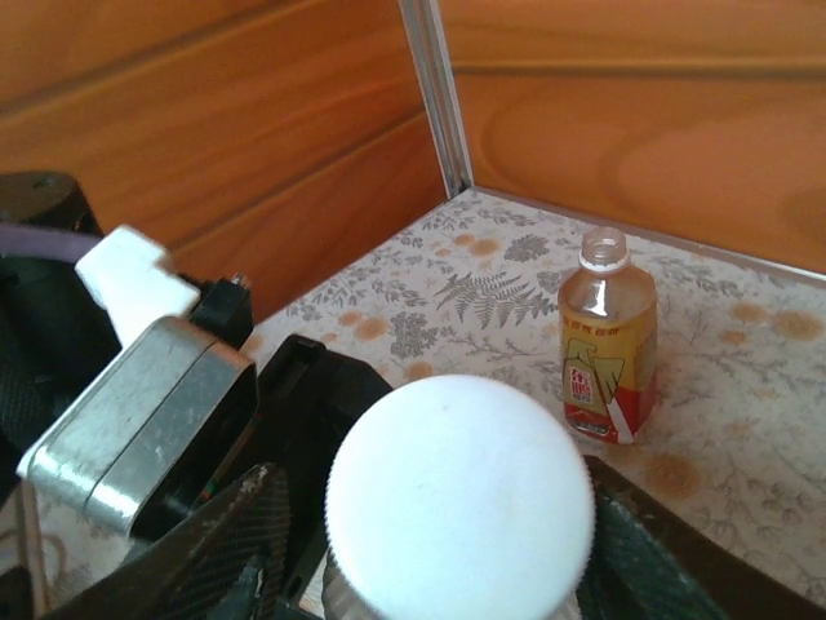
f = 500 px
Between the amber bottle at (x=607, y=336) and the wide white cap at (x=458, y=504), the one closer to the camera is the wide white cap.
